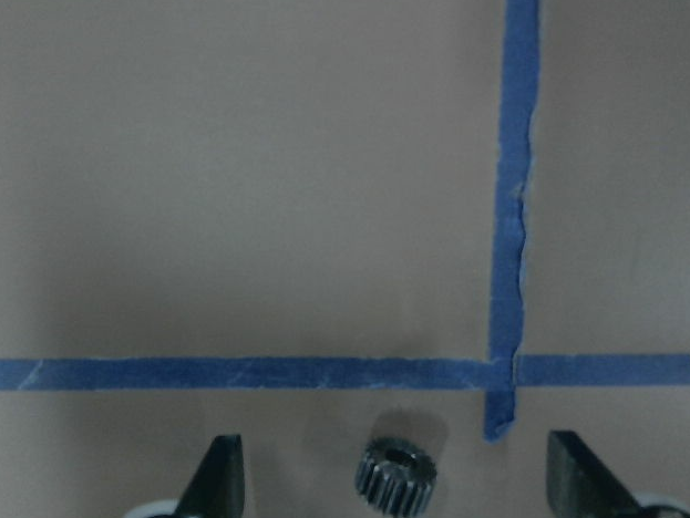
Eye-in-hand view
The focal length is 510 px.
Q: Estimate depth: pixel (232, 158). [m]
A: 0.143 metres.
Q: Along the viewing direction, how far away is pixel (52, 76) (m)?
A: 0.140 metres.
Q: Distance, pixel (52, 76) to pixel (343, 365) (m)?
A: 0.114 metres.
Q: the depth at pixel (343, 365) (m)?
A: 0.153 metres.
